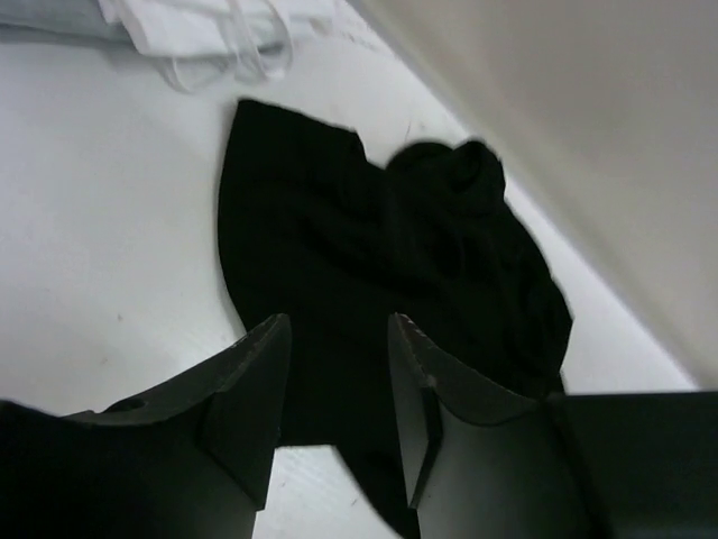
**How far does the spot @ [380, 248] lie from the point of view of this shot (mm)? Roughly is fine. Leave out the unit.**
340

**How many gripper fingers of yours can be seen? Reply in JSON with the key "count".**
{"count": 2}

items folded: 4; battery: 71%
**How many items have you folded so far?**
I have folded 4 items so far.

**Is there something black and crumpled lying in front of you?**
Yes, a crumpled black piece of fabric is lying there.

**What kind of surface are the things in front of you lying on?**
A plain white surface

